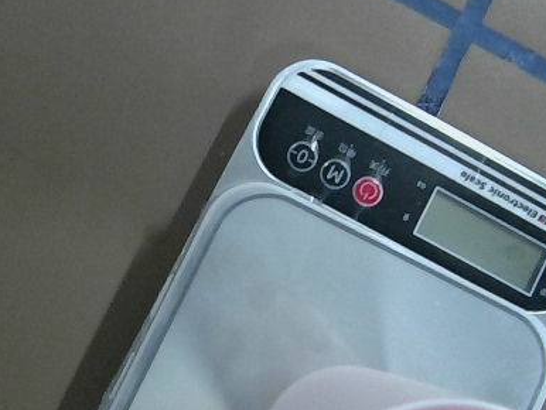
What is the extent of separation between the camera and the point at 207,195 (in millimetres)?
271

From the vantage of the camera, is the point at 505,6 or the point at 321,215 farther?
the point at 505,6

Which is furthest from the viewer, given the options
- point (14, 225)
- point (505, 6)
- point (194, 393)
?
point (505, 6)

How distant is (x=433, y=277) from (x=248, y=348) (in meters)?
0.073

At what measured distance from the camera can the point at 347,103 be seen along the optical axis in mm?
259

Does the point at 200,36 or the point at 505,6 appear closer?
the point at 200,36

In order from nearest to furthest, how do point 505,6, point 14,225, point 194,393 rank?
point 194,393 → point 14,225 → point 505,6

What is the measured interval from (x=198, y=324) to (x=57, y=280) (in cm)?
6.6

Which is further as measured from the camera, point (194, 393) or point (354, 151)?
point (354, 151)

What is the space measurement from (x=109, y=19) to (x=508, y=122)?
0.576ft

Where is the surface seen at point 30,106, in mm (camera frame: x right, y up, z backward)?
(-98, 40, -259)

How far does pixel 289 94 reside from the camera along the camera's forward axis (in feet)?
0.837

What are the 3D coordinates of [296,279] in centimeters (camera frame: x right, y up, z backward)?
(0.8, -2.7, -24.1)

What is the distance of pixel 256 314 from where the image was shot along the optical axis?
0.240 metres

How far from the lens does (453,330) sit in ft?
0.821

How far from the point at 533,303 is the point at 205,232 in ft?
0.443

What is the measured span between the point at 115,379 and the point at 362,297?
0.104m

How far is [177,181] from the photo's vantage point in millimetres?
269

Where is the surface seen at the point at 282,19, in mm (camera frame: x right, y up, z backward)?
(4, 78, -276)

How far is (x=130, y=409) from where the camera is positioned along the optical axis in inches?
9.17

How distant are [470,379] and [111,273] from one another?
0.472ft

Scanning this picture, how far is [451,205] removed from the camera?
0.870 feet

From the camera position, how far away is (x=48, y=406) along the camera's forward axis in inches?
10.23
